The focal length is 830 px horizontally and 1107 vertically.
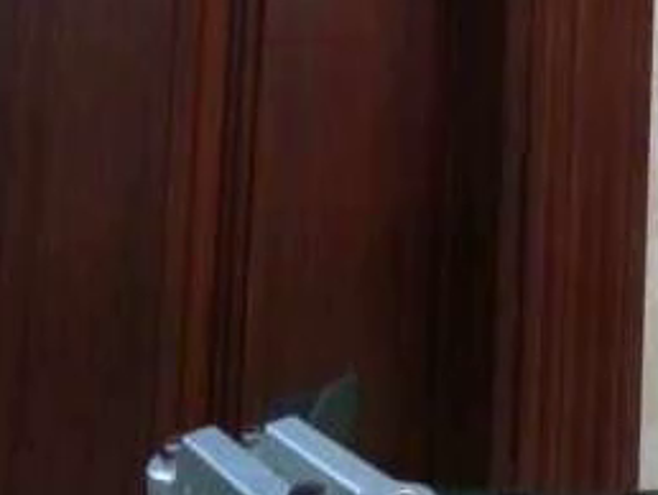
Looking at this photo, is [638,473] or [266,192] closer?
[638,473]

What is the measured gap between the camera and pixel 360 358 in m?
0.520

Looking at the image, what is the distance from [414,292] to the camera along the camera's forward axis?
522 millimetres

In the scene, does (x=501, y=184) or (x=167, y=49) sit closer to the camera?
(x=501, y=184)

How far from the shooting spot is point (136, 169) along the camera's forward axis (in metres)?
0.499

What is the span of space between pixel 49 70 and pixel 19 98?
0.019 metres

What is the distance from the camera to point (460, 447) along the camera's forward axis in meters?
0.468

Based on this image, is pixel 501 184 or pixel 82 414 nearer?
pixel 501 184

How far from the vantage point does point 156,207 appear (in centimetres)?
50.2

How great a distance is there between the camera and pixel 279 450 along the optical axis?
0.165 meters

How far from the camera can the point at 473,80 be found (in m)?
0.476

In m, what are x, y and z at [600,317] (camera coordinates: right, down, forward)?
(0.140, 0.028, 0.418)

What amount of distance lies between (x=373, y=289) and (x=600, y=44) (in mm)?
182

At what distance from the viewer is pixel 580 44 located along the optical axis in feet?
1.355

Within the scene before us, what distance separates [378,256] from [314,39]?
0.347ft

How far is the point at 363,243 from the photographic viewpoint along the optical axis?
1.698ft

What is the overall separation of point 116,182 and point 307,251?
0.357ft

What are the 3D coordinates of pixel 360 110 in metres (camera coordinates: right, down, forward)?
(0.021, -0.063, 0.513)

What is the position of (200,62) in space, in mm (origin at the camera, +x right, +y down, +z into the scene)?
(-71, -81, 501)

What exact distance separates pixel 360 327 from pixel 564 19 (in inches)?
7.54

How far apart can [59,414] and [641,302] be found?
31.7cm
